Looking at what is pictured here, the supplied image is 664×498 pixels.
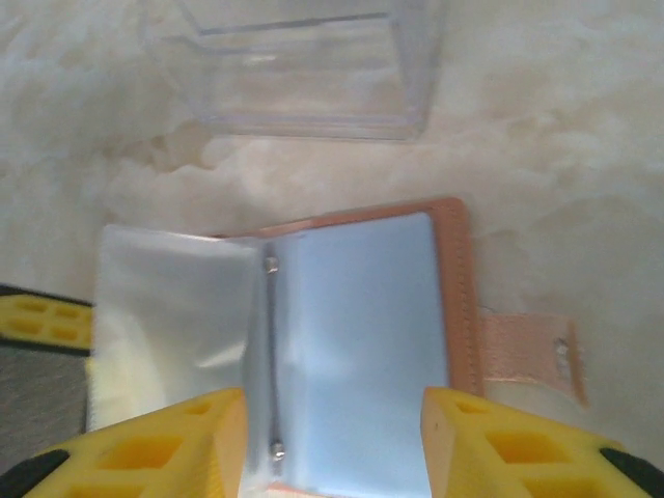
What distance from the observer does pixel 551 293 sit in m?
0.132

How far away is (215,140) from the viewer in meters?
0.194

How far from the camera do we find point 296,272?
16.7 centimetres

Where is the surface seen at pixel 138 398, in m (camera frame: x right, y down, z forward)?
(-0.064, 0.048, 0.134)

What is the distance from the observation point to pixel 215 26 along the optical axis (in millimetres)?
203

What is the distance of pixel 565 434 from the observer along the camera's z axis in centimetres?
6.8

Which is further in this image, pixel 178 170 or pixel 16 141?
pixel 16 141

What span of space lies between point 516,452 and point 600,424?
0.071 m

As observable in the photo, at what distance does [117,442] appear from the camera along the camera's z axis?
0.220 ft

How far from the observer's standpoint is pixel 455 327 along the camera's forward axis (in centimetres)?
14.1

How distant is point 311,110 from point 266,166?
0.031 metres

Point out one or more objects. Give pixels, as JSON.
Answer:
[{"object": "clear plastic box", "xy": [301, 73]}]

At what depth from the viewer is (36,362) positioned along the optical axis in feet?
0.403

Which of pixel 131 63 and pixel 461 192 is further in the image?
pixel 131 63

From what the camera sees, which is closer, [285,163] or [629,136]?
[629,136]

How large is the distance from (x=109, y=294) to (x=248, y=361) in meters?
0.055

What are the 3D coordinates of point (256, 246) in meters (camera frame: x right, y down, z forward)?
(-0.032, -0.003, 0.172)

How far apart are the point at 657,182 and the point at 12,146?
33.5cm
